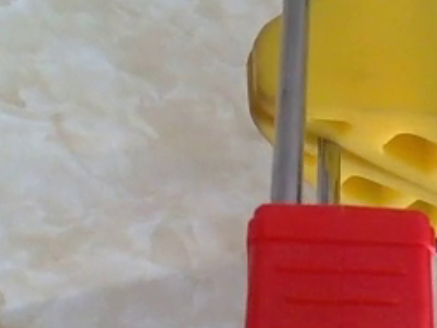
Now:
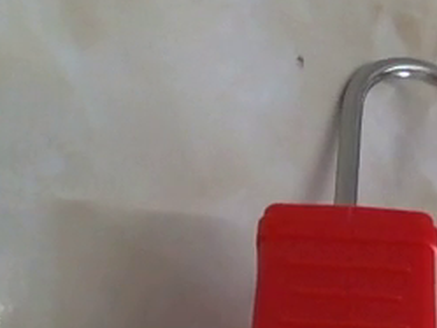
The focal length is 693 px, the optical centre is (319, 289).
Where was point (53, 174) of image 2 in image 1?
out of view
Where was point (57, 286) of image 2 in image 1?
out of view
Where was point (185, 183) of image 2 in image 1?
out of view
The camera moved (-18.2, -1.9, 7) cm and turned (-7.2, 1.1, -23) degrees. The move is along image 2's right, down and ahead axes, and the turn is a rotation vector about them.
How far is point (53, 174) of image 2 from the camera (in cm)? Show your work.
Match in image 1: out of view, so can't triangulate
Depth by eye ≈ 8.7 cm
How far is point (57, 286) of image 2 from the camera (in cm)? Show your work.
Match in image 1: out of view, so can't triangulate
Depth by eye ≈ 8.7 cm
